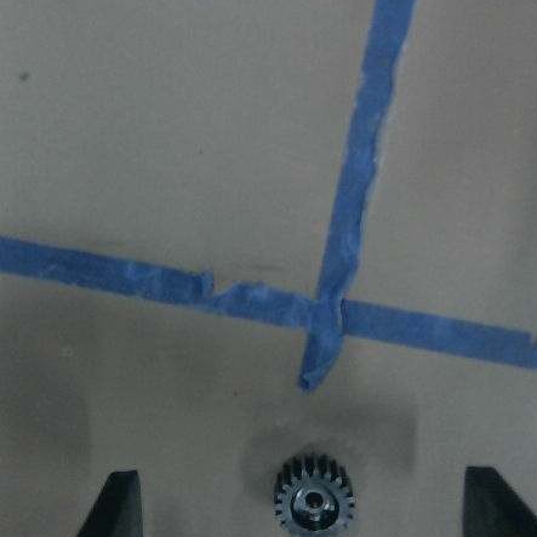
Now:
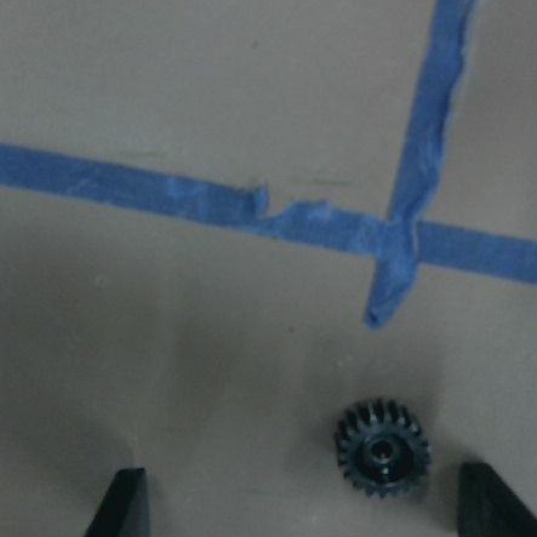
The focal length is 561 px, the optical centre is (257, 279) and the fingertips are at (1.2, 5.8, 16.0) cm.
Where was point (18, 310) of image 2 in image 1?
out of view
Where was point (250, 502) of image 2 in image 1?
out of view
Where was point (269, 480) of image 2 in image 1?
[218, 527]
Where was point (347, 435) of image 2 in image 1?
[282, 487]
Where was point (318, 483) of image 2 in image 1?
[260, 529]
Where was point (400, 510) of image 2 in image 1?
out of view
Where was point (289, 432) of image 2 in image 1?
[234, 484]
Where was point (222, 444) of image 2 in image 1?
[176, 494]
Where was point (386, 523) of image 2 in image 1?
out of view
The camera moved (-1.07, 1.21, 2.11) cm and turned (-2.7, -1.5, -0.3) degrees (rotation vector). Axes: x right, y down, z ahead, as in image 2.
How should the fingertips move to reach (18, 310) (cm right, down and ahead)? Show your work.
Match in image 1: out of view, so can't triangulate
Estimated depth: about 14.1 cm
Right of the camera = (x - centre x) * depth / focal length = (18 - 257) * 14.1 / 561 = -6.0 cm
Down from the camera = (y - centre y) * depth / focal length = (310 - 279) * 14.1 / 561 = 0.8 cm
From the fingertips = (right, down, depth) - fingertips = (-6.0, 0.8, 14.1) - (1.2, 5.8, 16.0) = (-7.2, -5.0, -1.9) cm
Between the fingers? no
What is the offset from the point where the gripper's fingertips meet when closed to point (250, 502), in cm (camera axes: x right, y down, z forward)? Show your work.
Match in image 1: out of view, so can't triangulate
Estimated depth: about 14.7 cm
Right of the camera = (x - centre x) * depth / focal length = (250 - 257) * 14.7 / 561 = -0.2 cm
Down from the camera = (y - centre y) * depth / focal length = (502 - 279) * 14.7 / 561 = 5.8 cm
From the fingertips = (right, down, depth) - fingertips = (-0.2, 5.8, 14.7) - (1.2, 5.8, 16.0) = (-1.4, 0.0, -1.3) cm
Between the fingers? yes
